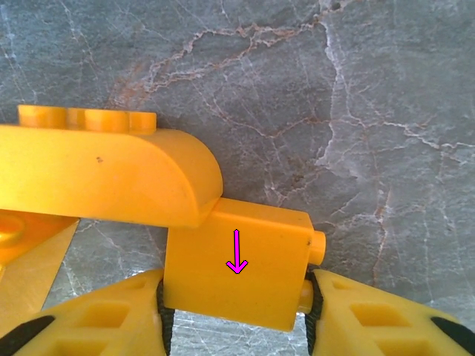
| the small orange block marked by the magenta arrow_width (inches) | 1.5 |
